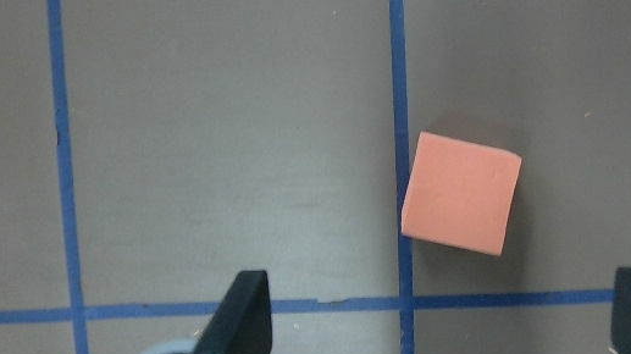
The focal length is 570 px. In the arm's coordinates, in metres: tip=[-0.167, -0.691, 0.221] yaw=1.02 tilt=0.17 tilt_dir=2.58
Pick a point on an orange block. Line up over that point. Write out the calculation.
Orange block: at (464, 182)
Going straight down, the gripper lands at: (426, 196)
Gap right in the picture ≈ 0.023 m
Gap up in the picture ≈ 0.008 m
Picture right, in the arm's axes = (cos(yaw), sin(yaw)) = (cos(1.02), sin(1.02)) = (0.523, 0.852)
Picture up, in the arm's axes = (-sin(yaw), cos(yaw)) = (-0.852, 0.523)
Move = gap right × picture right + gap up × picture up = 0.023 × (0.523, 0.852) + 0.008 × (-0.852, 0.523) = (0.005, 0.024) m
Target = tip + move = (-0.167, -0.691) + (0.005, 0.024) = (-0.162, -0.667) m
Distance to move = √(0.005² + 0.024²) = 0.025 m
Already lined up (within 0.02 m)? 0.025 ≥ 0.02, so no
